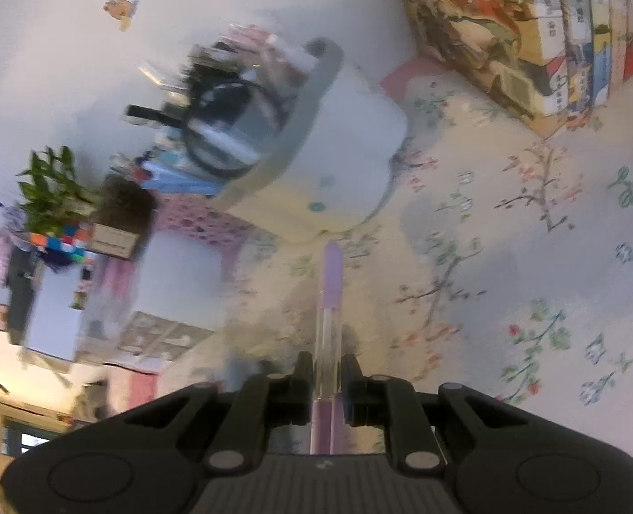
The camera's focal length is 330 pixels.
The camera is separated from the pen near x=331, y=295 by 16.9 cm.
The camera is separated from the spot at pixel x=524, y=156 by 15.4 cm.
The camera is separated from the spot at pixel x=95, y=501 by 3.4 cm.
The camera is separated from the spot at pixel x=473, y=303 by 15.6 cm.
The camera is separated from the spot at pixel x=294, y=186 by 19.8 cm.
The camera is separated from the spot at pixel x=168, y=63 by 24.3 cm.
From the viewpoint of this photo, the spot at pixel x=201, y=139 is 18.9 cm away.
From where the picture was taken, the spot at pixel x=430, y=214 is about 19.6 cm away.
